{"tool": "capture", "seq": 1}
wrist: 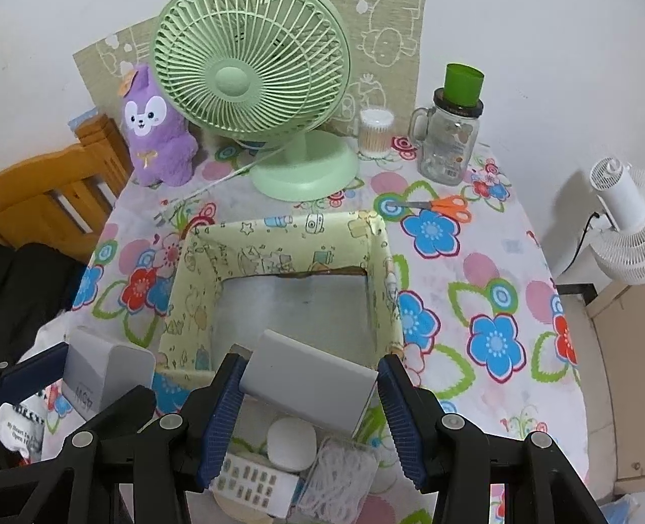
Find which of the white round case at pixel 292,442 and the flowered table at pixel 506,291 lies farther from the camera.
flowered table
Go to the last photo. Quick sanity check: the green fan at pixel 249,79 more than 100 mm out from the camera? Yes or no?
yes
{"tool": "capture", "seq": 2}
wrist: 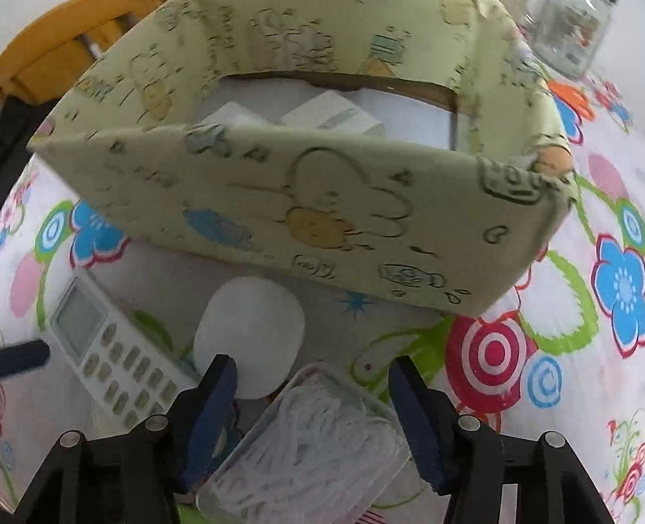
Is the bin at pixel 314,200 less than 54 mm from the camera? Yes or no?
no
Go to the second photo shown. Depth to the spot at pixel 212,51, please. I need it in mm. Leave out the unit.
178
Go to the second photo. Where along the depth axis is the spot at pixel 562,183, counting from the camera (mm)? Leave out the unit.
53
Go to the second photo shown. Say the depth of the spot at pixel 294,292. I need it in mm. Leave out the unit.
151
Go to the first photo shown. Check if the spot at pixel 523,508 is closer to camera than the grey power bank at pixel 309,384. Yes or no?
yes
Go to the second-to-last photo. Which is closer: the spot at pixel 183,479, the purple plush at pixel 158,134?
spot at pixel 183,479
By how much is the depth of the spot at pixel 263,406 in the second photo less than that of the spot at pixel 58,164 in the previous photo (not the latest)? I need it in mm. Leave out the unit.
344
